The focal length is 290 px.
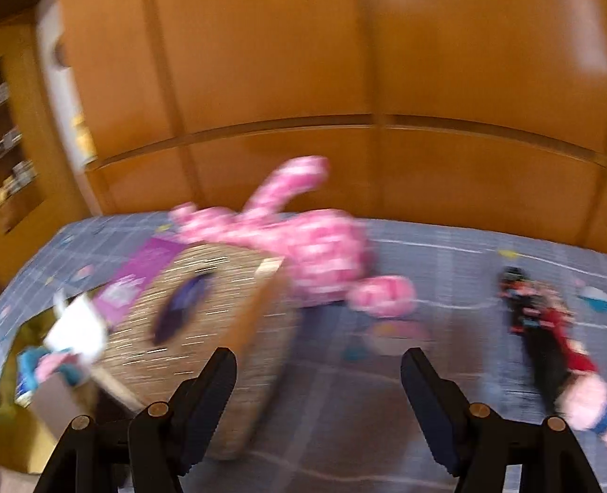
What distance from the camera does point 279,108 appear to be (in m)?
0.426

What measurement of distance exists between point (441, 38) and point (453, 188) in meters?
0.227

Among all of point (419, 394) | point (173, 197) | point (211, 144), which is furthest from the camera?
point (173, 197)

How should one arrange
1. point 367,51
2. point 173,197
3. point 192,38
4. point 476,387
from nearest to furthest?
point 476,387
point 367,51
point 192,38
point 173,197

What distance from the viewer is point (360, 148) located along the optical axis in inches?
16.42

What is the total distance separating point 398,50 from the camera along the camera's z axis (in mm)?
304

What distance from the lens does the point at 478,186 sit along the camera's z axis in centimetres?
37.2

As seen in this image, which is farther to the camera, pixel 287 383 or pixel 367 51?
pixel 367 51

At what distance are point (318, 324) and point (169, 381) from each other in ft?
0.573

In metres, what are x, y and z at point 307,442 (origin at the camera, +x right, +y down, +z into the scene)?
(0.001, 0.161, 0.199)

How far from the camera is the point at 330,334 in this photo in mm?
289

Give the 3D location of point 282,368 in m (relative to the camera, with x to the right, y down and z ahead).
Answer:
(-0.021, 0.117, 0.261)

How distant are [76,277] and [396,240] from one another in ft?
2.211

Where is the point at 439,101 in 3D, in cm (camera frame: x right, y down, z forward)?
(18.0, -20.2, 32.6)

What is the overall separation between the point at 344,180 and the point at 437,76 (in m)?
0.225

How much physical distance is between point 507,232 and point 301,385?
40.1cm

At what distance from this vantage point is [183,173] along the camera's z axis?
23.29 inches

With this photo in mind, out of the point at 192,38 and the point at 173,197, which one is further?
the point at 173,197

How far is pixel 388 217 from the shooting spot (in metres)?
0.468

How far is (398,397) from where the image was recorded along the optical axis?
219 mm

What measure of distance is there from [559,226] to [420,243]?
0.264 m

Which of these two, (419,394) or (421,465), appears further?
(421,465)

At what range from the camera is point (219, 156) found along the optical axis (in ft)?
1.731
